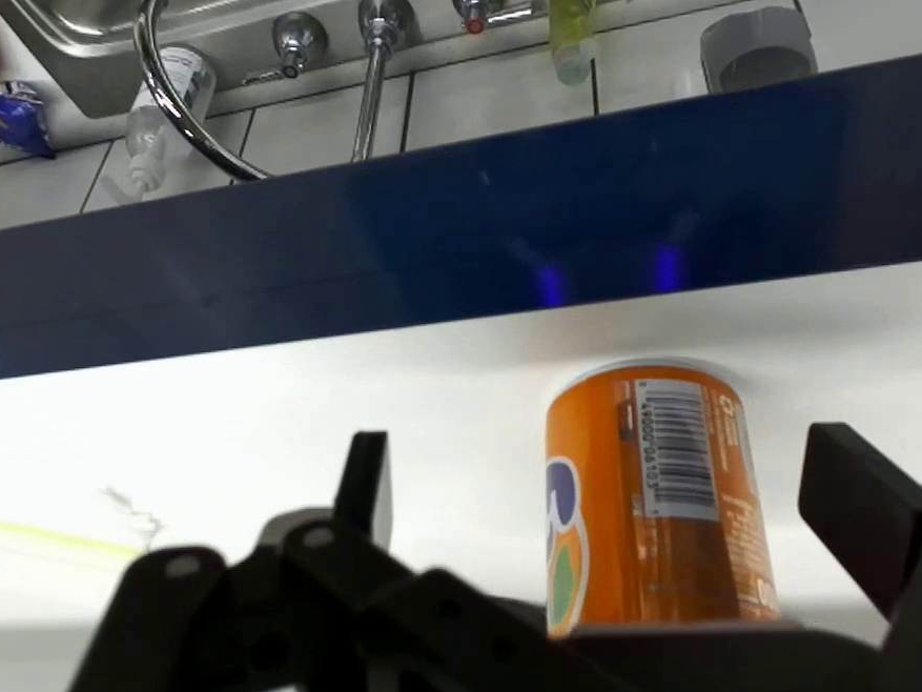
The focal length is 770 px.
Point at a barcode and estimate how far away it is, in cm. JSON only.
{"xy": [676, 471], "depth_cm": 19.1}
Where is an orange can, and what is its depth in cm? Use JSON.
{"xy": [657, 545], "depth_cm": 18.1}
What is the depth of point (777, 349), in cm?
20.5
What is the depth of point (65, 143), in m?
0.992
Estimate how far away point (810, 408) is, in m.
0.227
